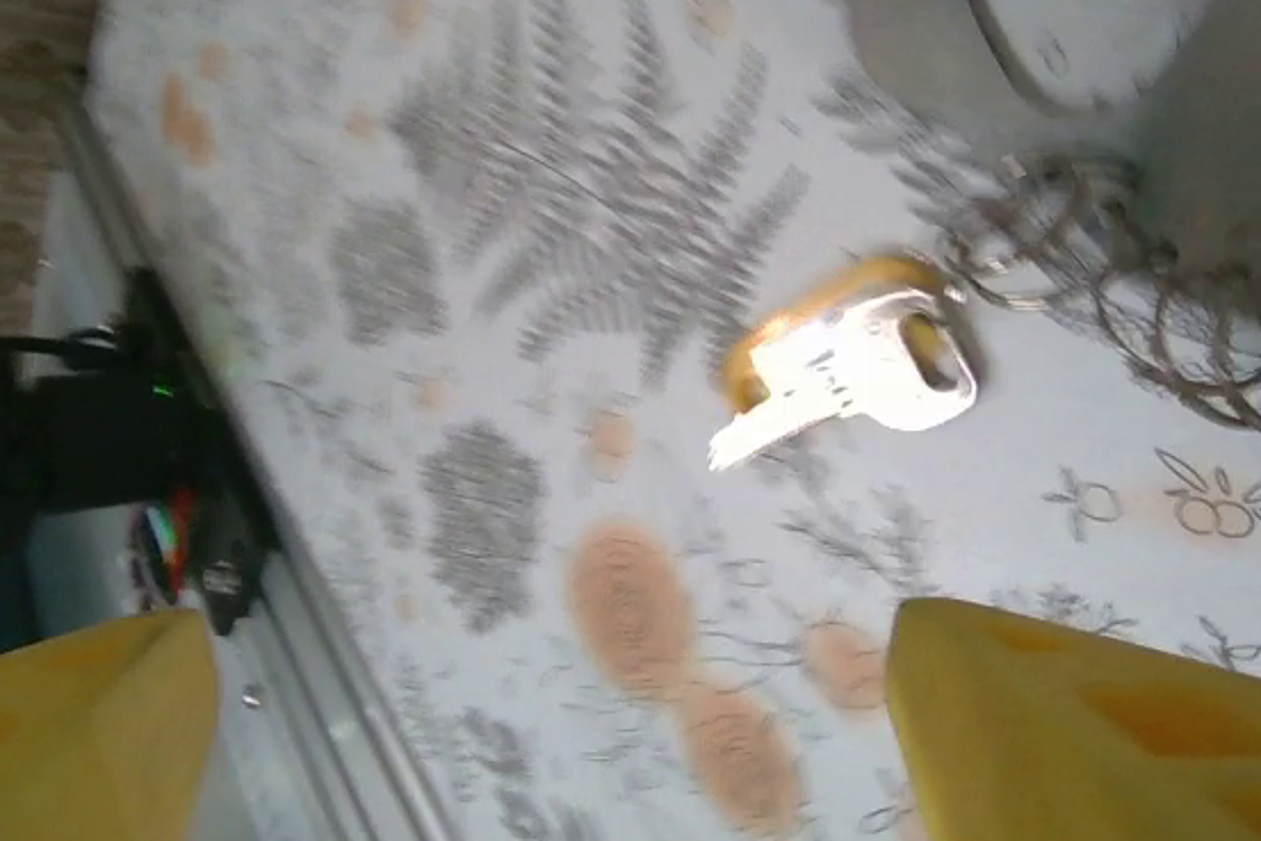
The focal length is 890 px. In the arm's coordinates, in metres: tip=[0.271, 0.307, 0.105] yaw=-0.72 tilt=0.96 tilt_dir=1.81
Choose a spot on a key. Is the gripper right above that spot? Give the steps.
Key: at (842, 372)
Going straight down, the gripper lands at: (949, 524)
Error right in the image ≈ -0.019 m
Error up in the image ≈ 0.026 m
Image right, in the arm's axes = (cos(yaw), sin(yaw)) = (cos(-0.72), sin(-0.72)) = (0.752, -0.659)
Image up, in the arm's axes = (-sin(yaw), cos(yaw)) = (0.659, 0.752)
Move = error right × image right + error up × image up = -0.019 × (0.752, -0.659) + 0.026 × (0.659, 0.752) = (0.003, 0.032) m
Target = tip + move = (0.271, 0.307) + (0.003, 0.032) = (0.274, 0.339) m
Length of the move = √(0.003² + 0.032²) = 0.032 m
Lined up (within 0.02 m)? 0.032 ≥ 0.02, so no
